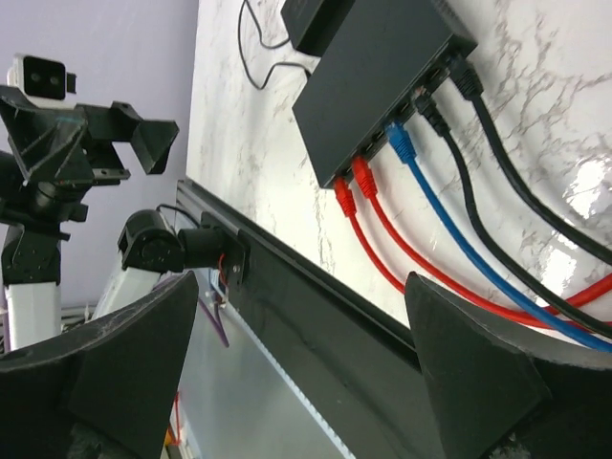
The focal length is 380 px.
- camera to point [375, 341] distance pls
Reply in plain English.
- From where the picture was taken, point [375, 341] is about 31.1 centimetres away.
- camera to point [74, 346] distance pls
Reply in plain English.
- From where the picture was taken, point [74, 346] is about 7.9 centimetres away.
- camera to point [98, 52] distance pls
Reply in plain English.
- From where the picture was taken, point [98, 52] is about 69.1 centimetres away.
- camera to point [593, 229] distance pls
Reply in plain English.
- From where the picture was taken, point [593, 229] is about 18.1 centimetres away.
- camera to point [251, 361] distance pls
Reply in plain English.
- From where the picture was taken, point [251, 361] is about 52.1 centimetres away.
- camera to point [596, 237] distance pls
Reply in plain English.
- From where the picture was taken, point [596, 237] is about 18.0 centimetres away.
